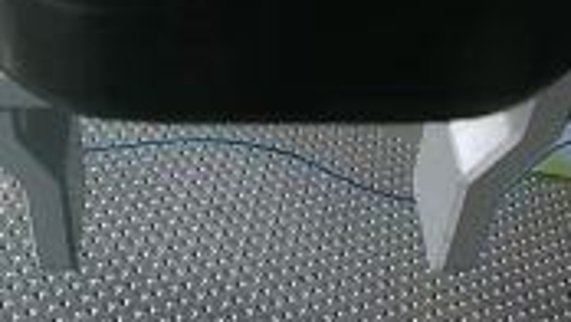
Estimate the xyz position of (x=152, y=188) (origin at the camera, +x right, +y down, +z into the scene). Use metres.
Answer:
(-0.114, 0.024, 0.852)

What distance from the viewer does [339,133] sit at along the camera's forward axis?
1020 millimetres

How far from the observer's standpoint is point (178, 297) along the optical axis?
29.41 inches

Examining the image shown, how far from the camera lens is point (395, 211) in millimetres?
928

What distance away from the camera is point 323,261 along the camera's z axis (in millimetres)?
835

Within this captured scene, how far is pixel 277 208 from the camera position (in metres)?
0.879

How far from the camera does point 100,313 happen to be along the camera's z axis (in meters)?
0.707

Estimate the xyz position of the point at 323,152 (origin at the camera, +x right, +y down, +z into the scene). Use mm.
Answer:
(36, -8, 979)

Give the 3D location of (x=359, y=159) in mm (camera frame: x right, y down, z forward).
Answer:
(72, -1, 990)

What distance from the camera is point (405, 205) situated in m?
0.944

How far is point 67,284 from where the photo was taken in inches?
28.46

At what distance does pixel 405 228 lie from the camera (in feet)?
2.982
